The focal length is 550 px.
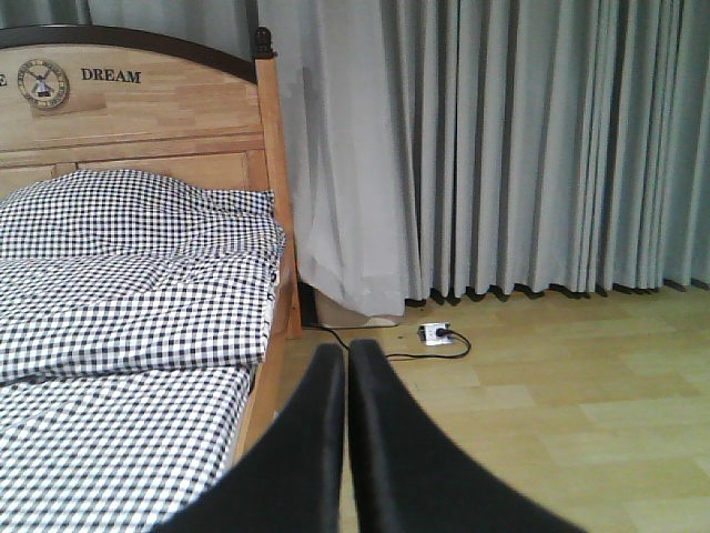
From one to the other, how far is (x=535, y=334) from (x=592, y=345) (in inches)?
7.74

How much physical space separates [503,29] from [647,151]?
0.74 m

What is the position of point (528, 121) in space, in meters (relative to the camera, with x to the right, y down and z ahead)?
(0.715, -0.473, 2.150)

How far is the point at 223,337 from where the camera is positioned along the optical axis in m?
1.07

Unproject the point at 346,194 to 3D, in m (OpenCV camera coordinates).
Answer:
(0.009, -0.179, 2.030)

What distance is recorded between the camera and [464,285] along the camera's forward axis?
7.585ft

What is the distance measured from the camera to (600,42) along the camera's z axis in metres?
2.05

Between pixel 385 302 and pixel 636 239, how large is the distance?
3.491ft

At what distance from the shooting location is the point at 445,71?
6.768ft

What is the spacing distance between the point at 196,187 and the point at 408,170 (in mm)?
799

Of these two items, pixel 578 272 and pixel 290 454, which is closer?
pixel 290 454

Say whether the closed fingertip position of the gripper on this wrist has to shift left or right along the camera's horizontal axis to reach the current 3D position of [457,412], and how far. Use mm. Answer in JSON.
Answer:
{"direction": "right", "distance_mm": 342}

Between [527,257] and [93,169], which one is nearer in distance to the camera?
[93,169]

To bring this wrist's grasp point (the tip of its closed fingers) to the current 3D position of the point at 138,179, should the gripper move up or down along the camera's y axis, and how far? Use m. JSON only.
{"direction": "up", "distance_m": 0.241}

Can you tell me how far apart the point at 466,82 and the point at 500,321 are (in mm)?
931

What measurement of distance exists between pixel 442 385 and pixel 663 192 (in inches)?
48.37

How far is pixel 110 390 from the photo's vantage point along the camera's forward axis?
1005mm

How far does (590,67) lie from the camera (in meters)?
2.07

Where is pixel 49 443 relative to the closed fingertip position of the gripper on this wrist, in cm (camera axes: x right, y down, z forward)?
(-46.5, 28.5, 75.6)

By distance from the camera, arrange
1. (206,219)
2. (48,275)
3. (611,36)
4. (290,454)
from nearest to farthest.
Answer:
(290,454) < (48,275) < (206,219) < (611,36)

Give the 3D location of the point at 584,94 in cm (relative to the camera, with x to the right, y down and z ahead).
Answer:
(90.9, -56.4, 211.0)

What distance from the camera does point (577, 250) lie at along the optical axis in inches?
89.24

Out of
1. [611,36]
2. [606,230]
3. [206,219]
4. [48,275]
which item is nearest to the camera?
[48,275]

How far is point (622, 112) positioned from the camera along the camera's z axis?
211.8cm

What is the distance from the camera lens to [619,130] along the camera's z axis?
7.002 feet

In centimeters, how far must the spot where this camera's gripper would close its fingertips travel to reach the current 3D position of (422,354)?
193.0

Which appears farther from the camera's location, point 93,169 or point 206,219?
point 93,169
